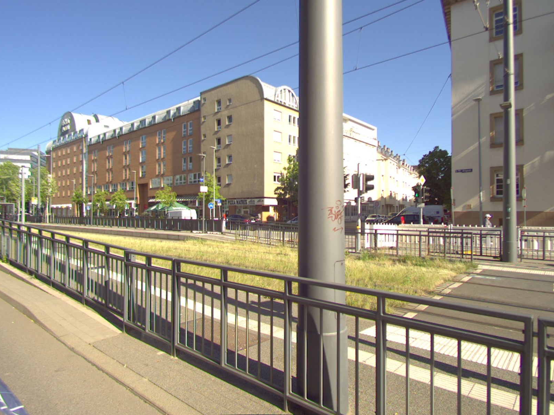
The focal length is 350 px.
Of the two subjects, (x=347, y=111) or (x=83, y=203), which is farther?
(x=83, y=203)

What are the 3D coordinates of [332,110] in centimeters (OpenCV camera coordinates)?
(38, -64, 237)

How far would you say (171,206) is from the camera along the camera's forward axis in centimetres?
4930

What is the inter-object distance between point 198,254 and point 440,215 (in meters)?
32.1

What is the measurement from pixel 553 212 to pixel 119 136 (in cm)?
7179

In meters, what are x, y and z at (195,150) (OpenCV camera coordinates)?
(-12.87, -8.68, 54.04)

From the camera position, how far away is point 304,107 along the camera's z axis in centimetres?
262

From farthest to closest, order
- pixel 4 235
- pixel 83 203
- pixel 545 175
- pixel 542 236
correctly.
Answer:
pixel 83 203
pixel 545 175
pixel 542 236
pixel 4 235

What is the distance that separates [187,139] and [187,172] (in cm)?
535

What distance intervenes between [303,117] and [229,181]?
4626cm

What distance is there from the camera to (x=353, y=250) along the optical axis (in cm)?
1446

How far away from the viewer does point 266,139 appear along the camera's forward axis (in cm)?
4441

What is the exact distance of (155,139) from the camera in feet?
202

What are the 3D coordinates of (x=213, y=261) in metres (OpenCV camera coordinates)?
(-2.03, 1.66, 10.90)

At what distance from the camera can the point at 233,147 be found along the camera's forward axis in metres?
47.6

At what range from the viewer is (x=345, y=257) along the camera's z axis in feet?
39.6

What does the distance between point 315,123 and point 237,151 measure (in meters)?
45.5

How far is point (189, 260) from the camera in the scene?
1092 centimetres

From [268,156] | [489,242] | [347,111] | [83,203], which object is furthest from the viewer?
[83,203]

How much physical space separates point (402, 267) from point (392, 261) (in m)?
1.57

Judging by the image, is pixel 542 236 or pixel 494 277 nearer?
pixel 494 277

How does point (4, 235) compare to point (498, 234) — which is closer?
point (4, 235)

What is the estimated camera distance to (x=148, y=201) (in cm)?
6573
